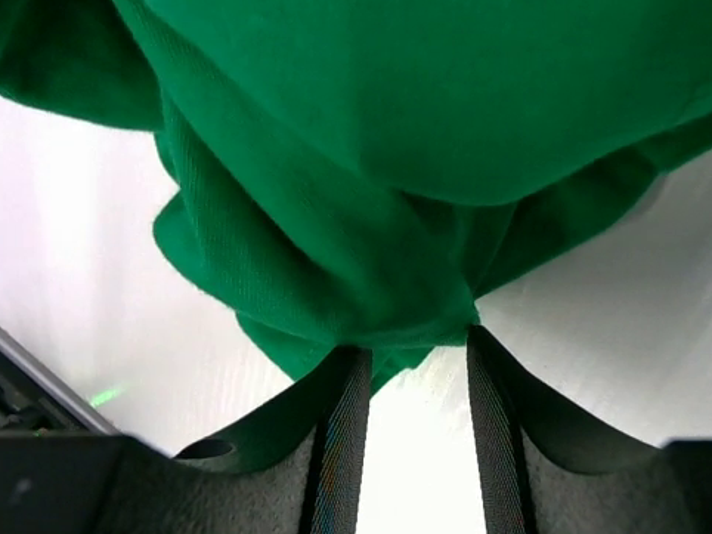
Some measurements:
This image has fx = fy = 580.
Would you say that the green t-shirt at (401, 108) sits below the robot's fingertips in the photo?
no
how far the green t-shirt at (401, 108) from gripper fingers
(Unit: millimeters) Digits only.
88
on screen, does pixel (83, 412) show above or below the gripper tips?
below
